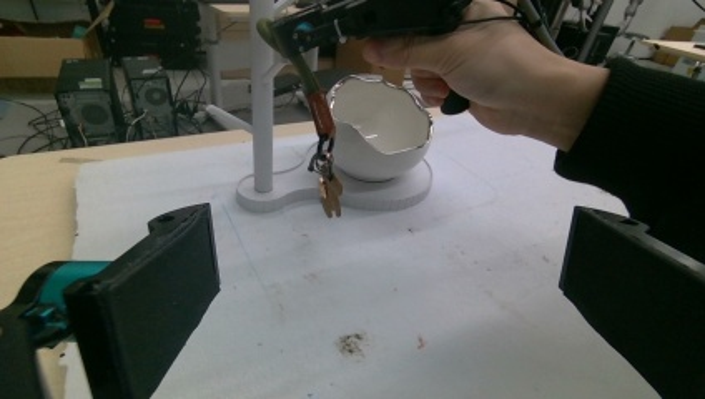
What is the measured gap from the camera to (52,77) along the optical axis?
196.7cm

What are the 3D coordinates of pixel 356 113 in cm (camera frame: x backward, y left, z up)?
(-46.0, -0.5, 10.9)

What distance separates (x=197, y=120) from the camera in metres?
1.912

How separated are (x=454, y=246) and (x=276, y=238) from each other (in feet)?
0.607

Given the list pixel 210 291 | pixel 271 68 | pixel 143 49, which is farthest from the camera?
pixel 143 49

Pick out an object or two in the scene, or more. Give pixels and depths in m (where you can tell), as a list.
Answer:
- white stand (265, 92): 0.332 m
- keychain (328, 162)

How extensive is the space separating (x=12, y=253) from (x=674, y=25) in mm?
5981

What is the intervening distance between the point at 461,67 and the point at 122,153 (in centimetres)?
45.2

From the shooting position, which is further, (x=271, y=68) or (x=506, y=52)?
(x=271, y=68)

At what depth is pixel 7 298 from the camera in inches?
11.20

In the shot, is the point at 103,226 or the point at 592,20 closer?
the point at 103,226

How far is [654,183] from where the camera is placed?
0.227 meters

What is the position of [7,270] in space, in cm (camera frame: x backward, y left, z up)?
(-30.7, 29.6, -6.0)

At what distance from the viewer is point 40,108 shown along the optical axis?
1.892 meters

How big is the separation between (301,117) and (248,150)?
1731 millimetres

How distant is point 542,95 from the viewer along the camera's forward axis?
0.743 feet

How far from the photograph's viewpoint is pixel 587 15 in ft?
10.957

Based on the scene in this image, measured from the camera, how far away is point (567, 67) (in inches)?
8.83
